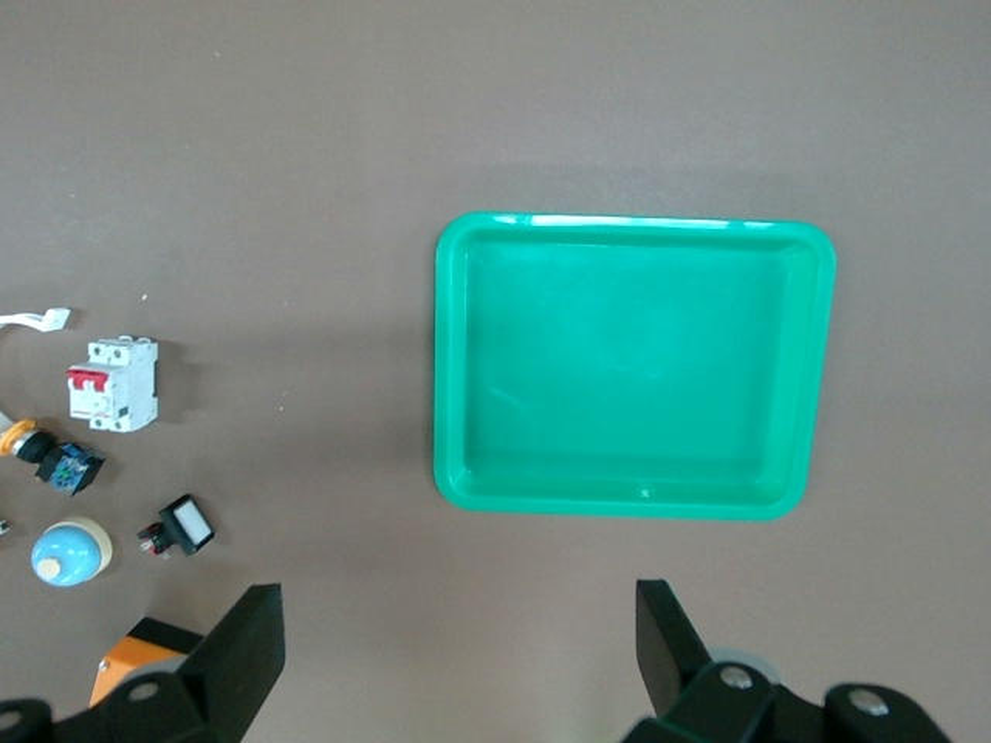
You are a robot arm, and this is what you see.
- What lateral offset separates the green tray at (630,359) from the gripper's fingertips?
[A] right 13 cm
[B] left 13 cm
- A
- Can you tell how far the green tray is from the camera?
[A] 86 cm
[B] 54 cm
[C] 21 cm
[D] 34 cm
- B
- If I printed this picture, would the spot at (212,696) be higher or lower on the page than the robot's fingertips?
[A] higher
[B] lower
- B
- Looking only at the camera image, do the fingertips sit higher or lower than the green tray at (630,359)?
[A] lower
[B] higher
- A
